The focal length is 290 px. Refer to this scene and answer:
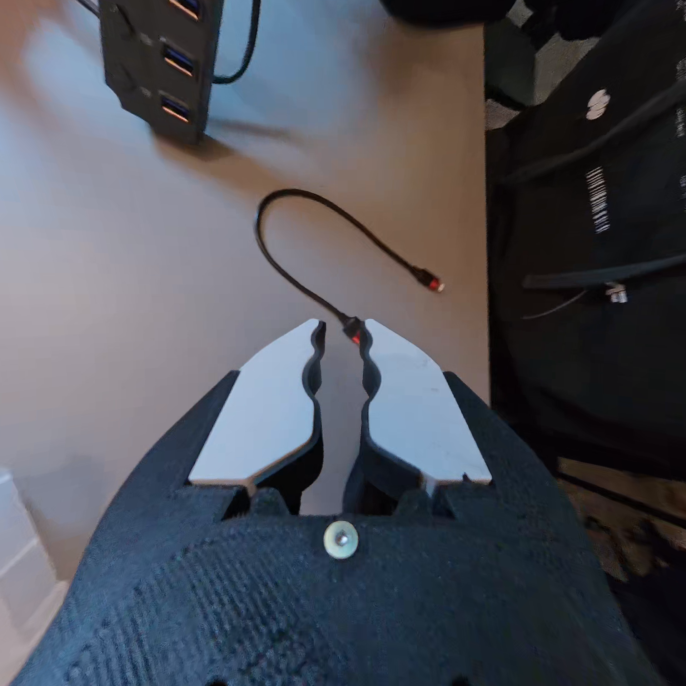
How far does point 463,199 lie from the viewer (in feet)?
0.855

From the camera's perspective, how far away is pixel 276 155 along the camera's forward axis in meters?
0.202

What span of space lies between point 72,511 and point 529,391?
34.7 centimetres

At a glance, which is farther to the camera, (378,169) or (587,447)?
(587,447)

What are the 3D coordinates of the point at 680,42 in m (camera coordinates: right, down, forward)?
(0.216, -0.192, 0.184)

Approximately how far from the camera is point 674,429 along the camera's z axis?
198 mm

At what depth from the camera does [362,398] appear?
221mm

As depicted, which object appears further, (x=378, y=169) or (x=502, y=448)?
(x=378, y=169)

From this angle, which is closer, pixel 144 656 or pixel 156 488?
pixel 144 656

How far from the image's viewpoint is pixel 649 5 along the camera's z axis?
197 mm

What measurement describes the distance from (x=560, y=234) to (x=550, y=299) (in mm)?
51

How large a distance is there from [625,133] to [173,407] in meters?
0.354

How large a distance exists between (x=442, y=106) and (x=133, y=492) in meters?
0.336

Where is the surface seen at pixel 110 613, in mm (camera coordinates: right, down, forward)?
(-34, 39, 42)

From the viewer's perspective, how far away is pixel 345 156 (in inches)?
8.71

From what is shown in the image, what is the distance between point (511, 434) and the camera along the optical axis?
74 mm

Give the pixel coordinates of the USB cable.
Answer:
(259, 227)

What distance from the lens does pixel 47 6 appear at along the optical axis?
0.159 metres
